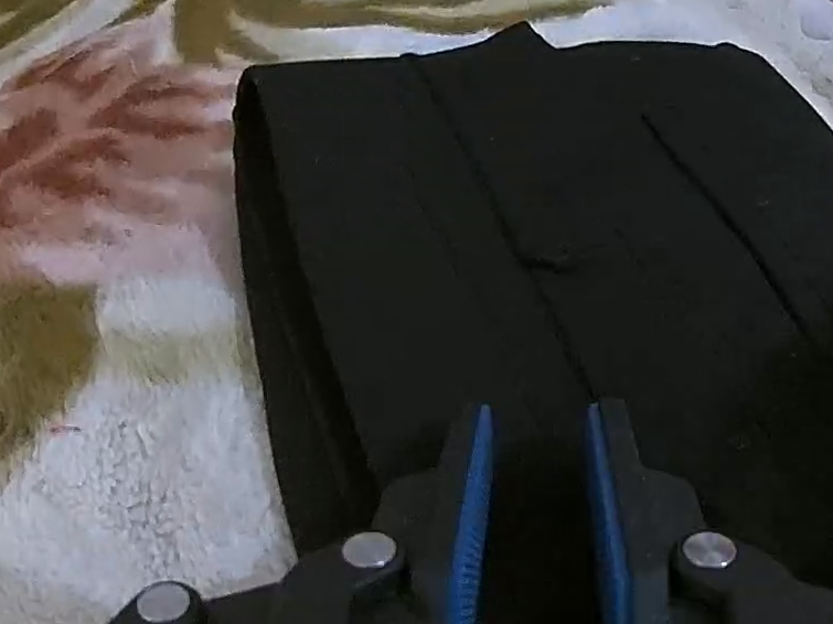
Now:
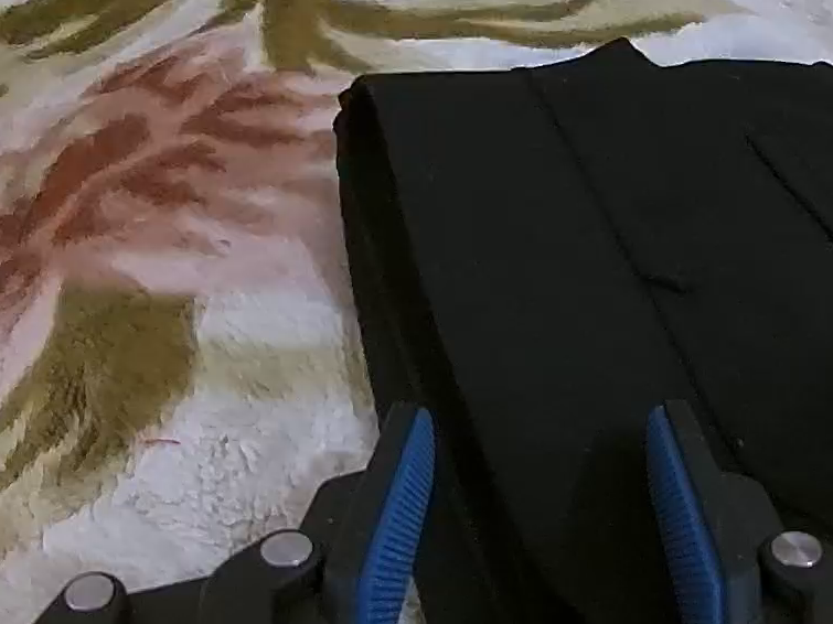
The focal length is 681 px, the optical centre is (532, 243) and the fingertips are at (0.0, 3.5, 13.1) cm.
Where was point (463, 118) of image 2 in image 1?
[350, 105]
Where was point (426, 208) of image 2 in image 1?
[309, 194]
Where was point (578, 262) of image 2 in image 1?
[459, 244]
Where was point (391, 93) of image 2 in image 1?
[276, 80]
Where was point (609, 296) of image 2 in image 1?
[488, 277]
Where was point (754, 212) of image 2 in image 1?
[643, 192]
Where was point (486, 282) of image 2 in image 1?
[365, 265]
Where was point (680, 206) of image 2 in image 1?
[566, 187]
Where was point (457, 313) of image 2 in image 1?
[336, 295]
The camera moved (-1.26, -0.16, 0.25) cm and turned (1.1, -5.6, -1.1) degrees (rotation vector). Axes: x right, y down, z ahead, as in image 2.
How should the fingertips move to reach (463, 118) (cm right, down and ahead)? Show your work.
Match in image 1: (350, 105)
Lens distortion: too large to triangulate
Estimated depth ≈ 17.2 cm
Right of the camera = (x − centre x) × depth / focal length = (463 − 532) × 17.2 / 681 = -1.7 cm
Down from the camera = (y − centre y) × depth / focal length = (118 − 243) × 17.2 / 681 = -3.2 cm
Offset = (right, down, depth) − fingertips = (-1.7, -3.2, 17.2) − (0.0, 3.5, 13.1) = (-1.7, -6.7, 4.1) cm
If I closed now, would that point be between the fingertips? no
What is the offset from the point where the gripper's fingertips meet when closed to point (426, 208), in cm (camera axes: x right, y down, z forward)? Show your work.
Match in image 1: (309, 194)
Lens distortion: too large to triangulate
Estimated depth ≈ 15.3 cm
Right of the camera = (x − centre x) × depth / focal length = (426 − 532) × 15.3 / 681 = -2.4 cm
Down from the camera = (y − centre y) × depth / focal length = (208 − 243) × 15.3 / 681 = -0.8 cm
Offset = (right, down, depth) − fingertips = (-2.4, -0.8, 15.3) − (0.0, 3.5, 13.1) = (-2.4, -4.3, 2.2) cm
If I closed now, would that point be between the fingertips? no
